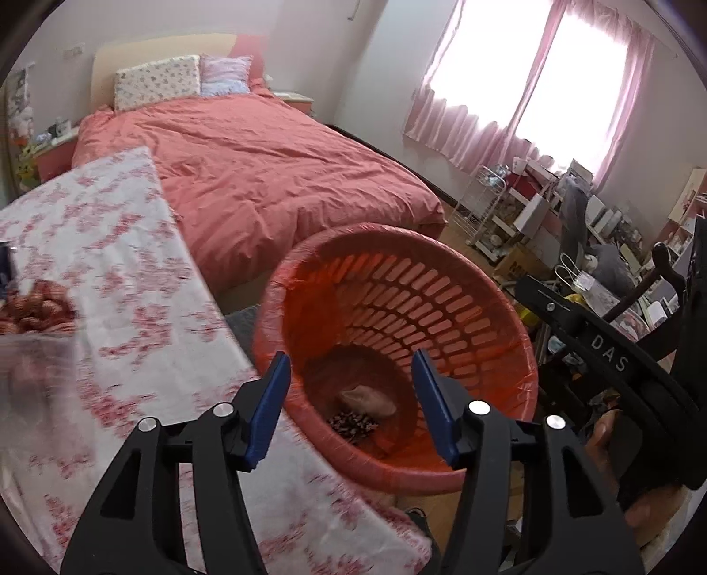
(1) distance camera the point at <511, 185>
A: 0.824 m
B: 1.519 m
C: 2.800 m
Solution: B
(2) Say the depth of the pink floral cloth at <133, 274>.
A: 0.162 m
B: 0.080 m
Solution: A
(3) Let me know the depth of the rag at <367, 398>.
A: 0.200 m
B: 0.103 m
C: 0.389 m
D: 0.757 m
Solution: C
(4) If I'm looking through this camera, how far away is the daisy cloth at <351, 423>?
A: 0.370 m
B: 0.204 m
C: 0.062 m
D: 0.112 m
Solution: A
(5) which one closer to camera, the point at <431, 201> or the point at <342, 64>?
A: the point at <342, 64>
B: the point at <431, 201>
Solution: B
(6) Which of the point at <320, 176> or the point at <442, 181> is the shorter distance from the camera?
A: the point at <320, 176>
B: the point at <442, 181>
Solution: A
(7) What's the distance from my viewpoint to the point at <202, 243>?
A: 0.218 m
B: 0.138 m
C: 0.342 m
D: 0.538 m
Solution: D
